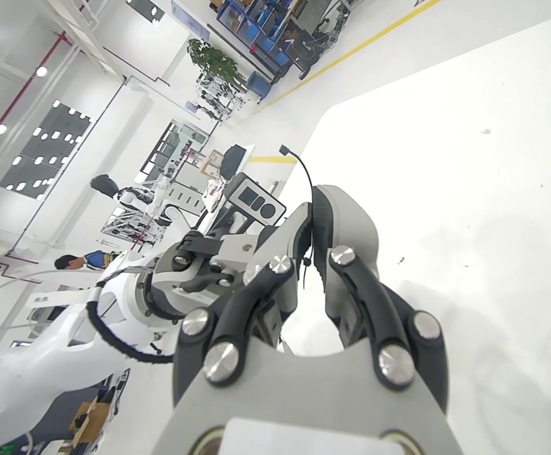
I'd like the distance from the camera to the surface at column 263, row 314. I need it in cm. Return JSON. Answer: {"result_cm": 8}
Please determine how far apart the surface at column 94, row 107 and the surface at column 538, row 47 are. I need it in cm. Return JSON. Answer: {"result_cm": 744}
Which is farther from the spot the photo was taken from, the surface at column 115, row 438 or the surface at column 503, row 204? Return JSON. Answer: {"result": "surface at column 115, row 438"}
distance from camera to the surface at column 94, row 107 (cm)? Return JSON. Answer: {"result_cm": 566}
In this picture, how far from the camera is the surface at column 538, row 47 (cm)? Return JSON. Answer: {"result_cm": 23}
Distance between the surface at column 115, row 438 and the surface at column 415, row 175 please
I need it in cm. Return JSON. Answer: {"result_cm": 409}
